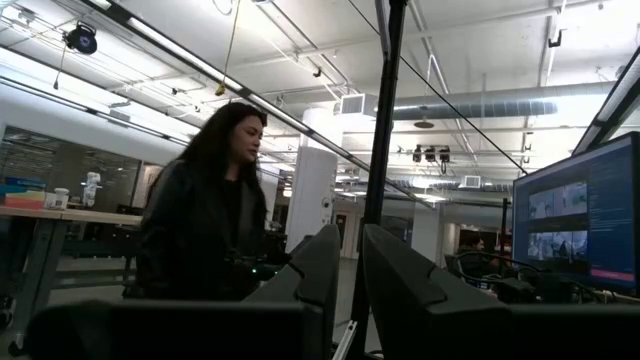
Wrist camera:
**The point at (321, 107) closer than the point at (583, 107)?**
no

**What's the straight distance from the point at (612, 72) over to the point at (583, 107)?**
0.45 meters

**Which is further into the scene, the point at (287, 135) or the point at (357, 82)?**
the point at (287, 135)

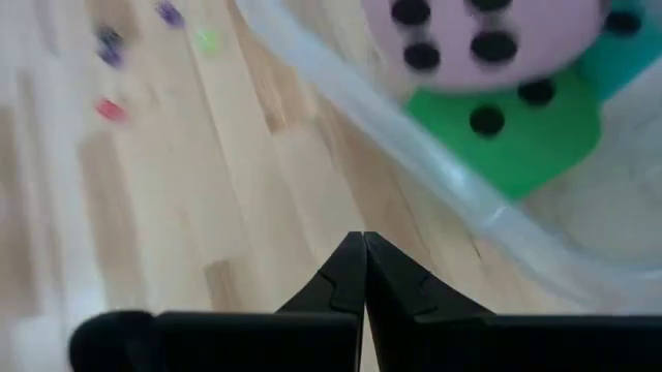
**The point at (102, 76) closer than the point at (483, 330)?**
no

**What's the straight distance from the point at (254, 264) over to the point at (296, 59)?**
0.17 meters

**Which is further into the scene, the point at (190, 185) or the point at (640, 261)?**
the point at (190, 185)

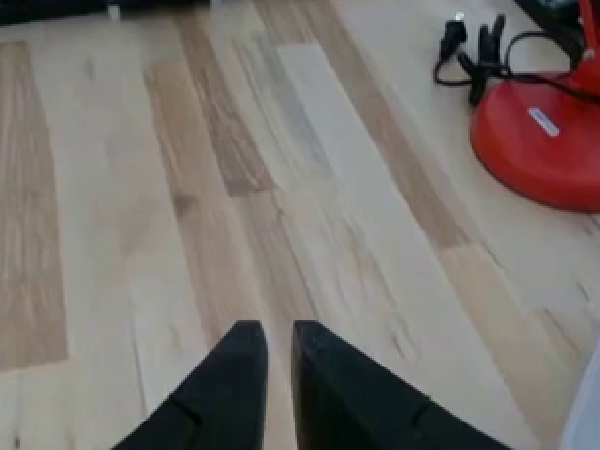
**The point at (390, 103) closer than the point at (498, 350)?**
no

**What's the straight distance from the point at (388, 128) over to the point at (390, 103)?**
0.03 meters

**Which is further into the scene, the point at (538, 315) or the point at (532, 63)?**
the point at (532, 63)

